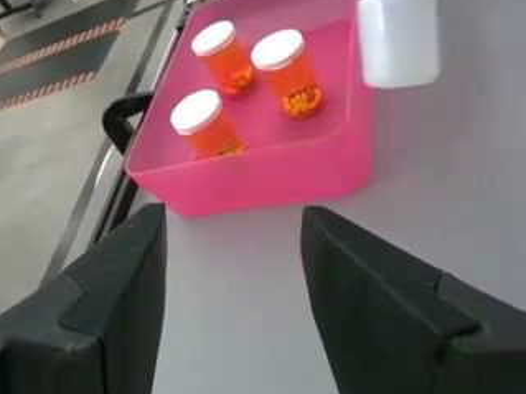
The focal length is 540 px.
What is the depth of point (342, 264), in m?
0.08
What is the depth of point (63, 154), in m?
2.42
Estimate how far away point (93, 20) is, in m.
3.44
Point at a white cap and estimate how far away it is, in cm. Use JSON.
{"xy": [276, 51], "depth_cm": 43.8}
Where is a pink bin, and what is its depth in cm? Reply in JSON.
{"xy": [305, 162], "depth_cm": 36.4}
